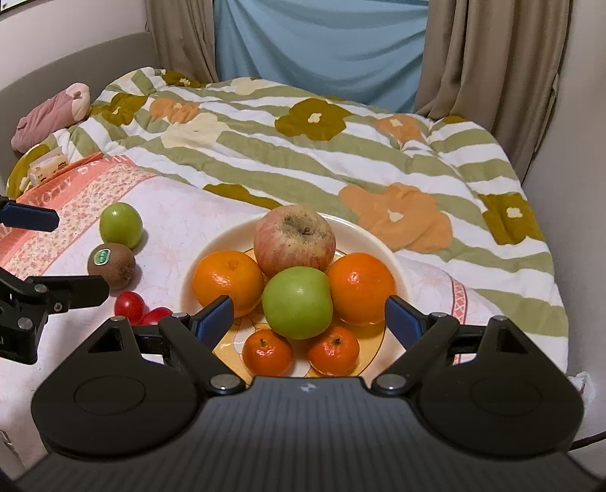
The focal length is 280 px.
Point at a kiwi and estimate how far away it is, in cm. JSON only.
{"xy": [110, 260], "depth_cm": 22.5}
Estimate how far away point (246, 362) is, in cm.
18.7
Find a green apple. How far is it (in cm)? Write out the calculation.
Location: (295, 299)
Opposite edges: (291, 267), (302, 339)
Size in the image = sqrt((302 - 291)^2 + (339 - 267)^2) = 73 px
True size: about 5.1 cm
Distance = focal length * true size / size in the image = 280 * 5.1 / 73 = 19.6 cm
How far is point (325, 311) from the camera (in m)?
0.182
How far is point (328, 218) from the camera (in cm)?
28.7
